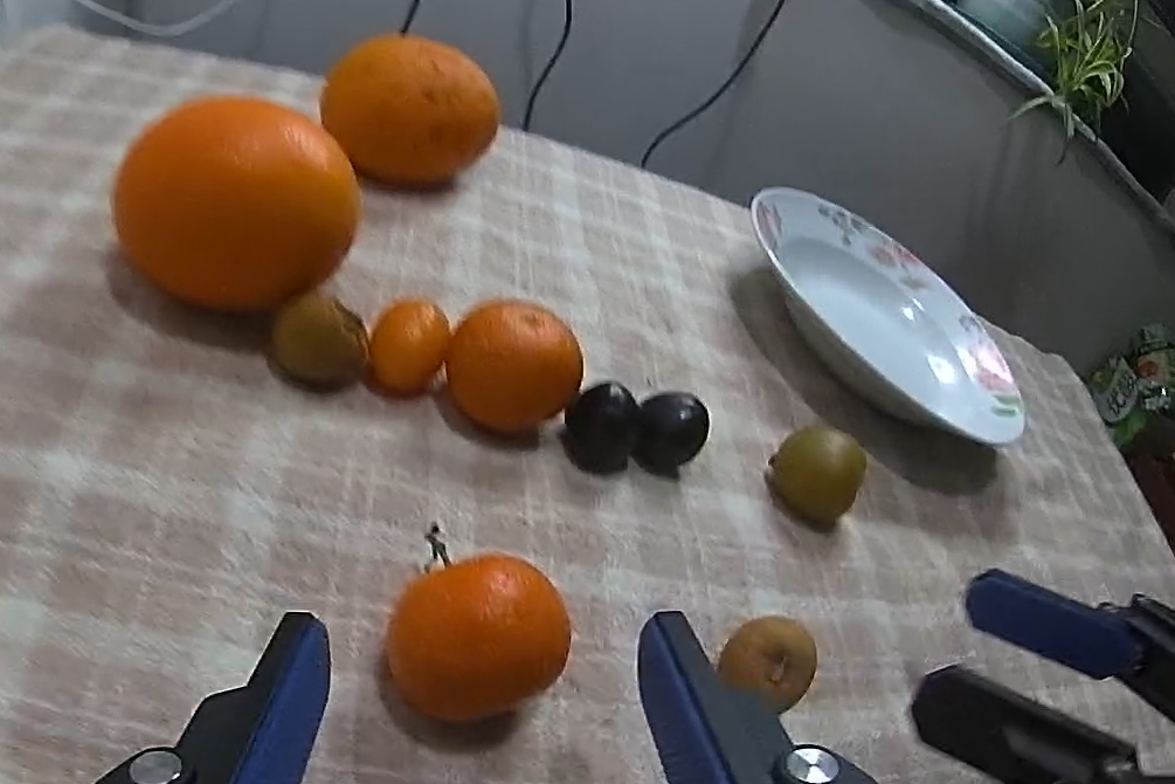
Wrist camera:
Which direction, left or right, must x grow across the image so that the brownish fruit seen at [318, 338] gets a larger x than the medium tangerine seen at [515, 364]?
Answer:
left
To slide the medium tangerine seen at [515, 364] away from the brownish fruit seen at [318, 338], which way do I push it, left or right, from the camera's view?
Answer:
right
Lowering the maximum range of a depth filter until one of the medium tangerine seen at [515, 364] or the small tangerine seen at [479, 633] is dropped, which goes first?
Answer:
the medium tangerine
